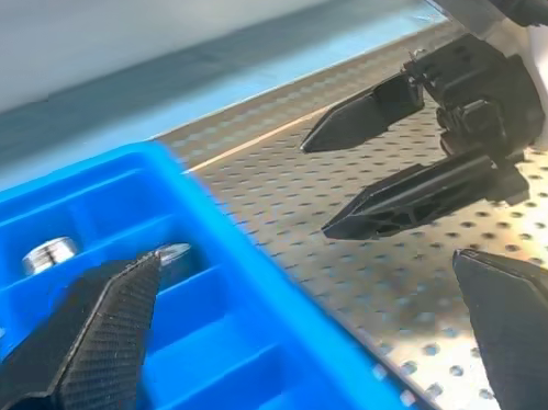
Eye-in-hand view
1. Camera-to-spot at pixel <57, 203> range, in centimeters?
Approx. 25.6 cm.
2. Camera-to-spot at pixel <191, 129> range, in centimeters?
Approx. 36.7 cm.
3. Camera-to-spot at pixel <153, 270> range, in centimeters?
Approx. 9.8 cm.
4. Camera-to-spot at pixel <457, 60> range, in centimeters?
Approx. 20.5 cm.
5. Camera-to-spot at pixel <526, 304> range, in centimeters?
Approx. 7.6 cm.
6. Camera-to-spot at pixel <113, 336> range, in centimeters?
Approx. 7.3 cm.
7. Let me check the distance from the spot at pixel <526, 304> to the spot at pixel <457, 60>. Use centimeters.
Approx. 15.9 cm.
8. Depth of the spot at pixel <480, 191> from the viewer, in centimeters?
Approx. 19.1 cm.
